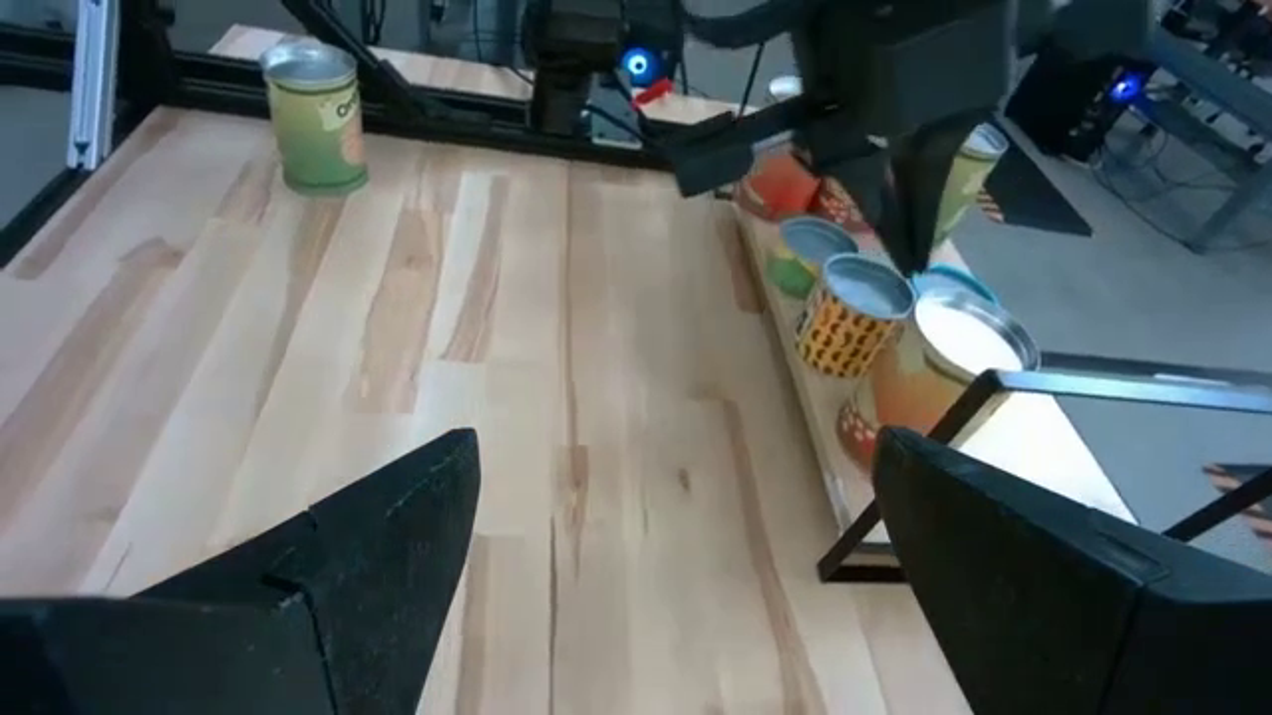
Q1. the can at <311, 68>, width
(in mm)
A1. 65 mm

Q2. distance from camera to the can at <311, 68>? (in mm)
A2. 488 mm

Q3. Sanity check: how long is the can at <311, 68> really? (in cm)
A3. 11.6 cm

